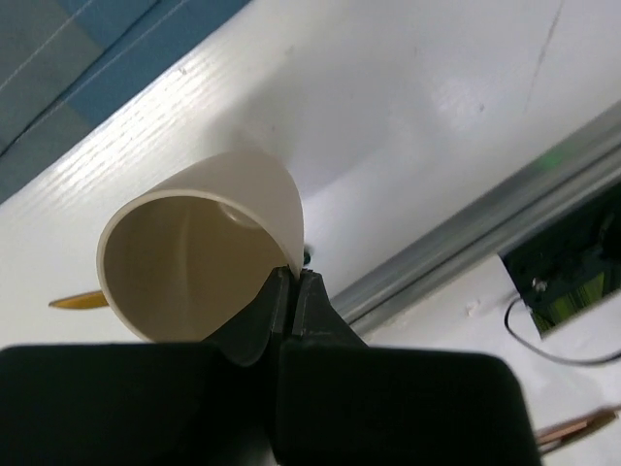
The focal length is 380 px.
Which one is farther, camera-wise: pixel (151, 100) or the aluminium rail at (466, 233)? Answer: aluminium rail at (466, 233)
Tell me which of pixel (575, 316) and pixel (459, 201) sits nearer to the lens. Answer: pixel (459, 201)
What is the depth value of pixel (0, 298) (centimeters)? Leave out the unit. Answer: 27.2
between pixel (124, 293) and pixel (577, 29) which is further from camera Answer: pixel (577, 29)
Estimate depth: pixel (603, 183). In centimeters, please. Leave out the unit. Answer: 29.1
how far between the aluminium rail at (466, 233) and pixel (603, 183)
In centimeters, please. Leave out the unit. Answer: 11.0
